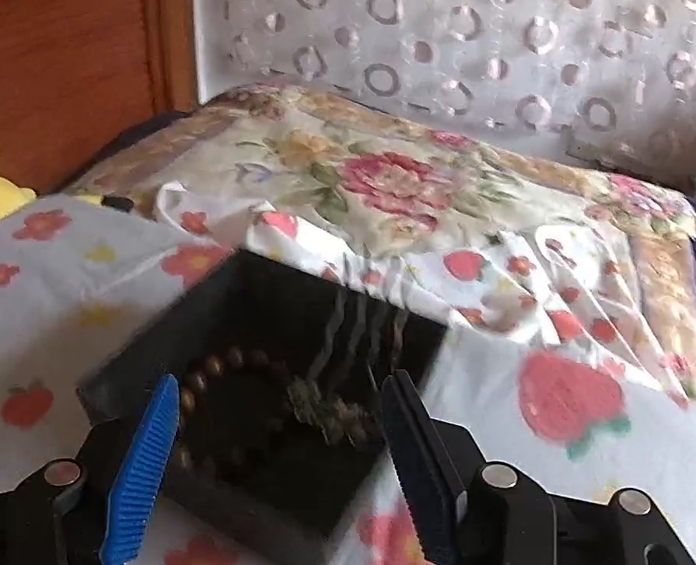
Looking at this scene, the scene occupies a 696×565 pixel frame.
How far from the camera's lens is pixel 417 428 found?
0.096 meters

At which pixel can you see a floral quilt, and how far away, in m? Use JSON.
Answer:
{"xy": [398, 175], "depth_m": 1.053}

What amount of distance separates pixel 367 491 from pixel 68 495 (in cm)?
12.3

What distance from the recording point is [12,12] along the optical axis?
2.123ft

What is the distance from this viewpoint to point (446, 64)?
1.775 metres

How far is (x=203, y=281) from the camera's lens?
0.243m

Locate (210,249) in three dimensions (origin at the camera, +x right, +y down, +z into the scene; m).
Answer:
(-0.104, -0.025, 0.352)

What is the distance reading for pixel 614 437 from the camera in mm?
247

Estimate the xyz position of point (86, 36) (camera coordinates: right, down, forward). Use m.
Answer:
(-0.576, -0.562, 0.862)

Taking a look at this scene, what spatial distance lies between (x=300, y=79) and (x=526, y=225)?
1446 mm

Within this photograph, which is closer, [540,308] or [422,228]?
[540,308]

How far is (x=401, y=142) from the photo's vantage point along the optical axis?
119.0 cm

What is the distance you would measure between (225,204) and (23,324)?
53.0 cm

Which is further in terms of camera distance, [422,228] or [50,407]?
[422,228]

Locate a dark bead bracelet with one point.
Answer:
(231, 369)

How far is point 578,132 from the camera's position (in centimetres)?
175.0

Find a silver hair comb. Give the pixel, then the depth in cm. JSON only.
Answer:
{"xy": [306, 401], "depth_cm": 23.5}

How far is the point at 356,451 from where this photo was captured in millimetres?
226

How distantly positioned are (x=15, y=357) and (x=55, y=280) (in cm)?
7.8

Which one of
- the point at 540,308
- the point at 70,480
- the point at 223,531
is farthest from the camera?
the point at 540,308
